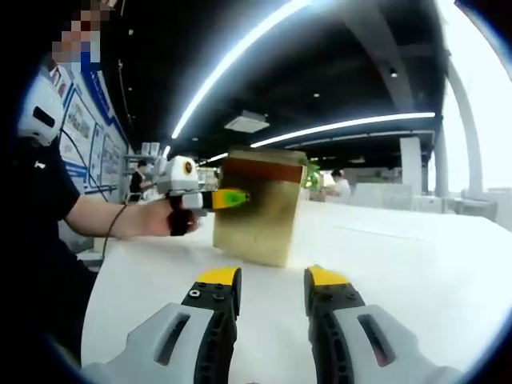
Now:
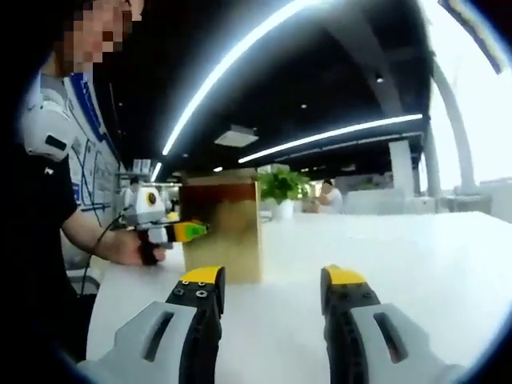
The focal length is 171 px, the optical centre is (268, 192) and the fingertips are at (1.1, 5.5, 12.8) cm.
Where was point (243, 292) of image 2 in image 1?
[268, 276]
